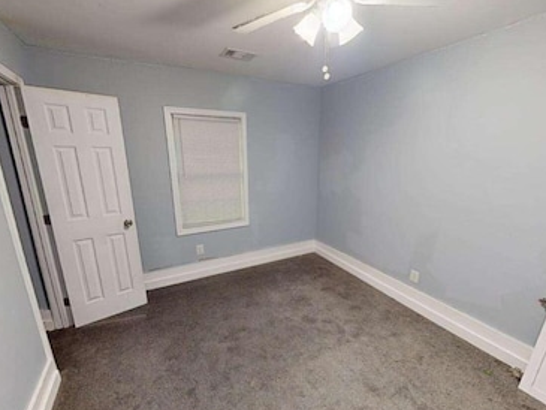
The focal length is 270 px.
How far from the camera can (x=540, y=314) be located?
1.77m

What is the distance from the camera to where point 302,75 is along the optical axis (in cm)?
317

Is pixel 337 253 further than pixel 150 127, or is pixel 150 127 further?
pixel 337 253

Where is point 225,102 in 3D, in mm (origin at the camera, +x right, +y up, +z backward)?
(-528, 1128, -3172)

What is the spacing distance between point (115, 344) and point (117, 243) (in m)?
0.89

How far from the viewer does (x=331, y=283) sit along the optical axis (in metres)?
3.12

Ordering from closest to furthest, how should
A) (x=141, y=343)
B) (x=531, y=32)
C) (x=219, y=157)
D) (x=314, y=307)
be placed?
(x=531, y=32) < (x=141, y=343) < (x=314, y=307) < (x=219, y=157)

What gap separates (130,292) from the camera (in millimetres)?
2681

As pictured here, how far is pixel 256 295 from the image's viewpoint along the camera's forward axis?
289 cm

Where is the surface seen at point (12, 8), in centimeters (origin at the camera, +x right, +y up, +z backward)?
(-157, 118, -177)

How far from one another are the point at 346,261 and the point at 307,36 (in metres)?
2.68

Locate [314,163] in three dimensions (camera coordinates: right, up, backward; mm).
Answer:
(600, 544, -3853)

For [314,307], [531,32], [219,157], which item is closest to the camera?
[531,32]

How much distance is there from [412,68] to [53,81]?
10.3 ft

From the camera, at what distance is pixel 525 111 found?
181 cm

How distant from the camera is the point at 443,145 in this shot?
2.31 meters

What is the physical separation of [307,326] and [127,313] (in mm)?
1733

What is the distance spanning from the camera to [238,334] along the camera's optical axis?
7.48 feet

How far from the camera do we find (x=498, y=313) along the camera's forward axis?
1.99m

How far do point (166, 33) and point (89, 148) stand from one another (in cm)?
114

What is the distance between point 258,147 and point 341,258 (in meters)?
1.78

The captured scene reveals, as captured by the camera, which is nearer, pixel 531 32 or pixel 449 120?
pixel 531 32
